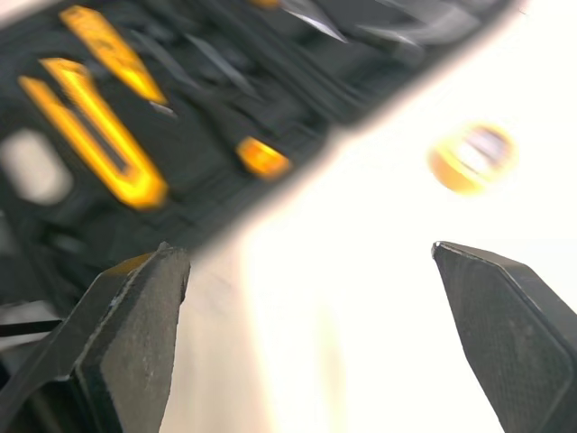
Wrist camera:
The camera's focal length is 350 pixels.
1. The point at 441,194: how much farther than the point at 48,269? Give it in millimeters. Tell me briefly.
Just about 28 mm.
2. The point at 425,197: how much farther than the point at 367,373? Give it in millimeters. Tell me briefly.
Just about 36 mm.
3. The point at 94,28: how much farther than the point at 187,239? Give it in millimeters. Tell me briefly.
Just about 78 mm.
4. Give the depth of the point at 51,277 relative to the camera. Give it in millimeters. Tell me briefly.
Approximately 179 mm.
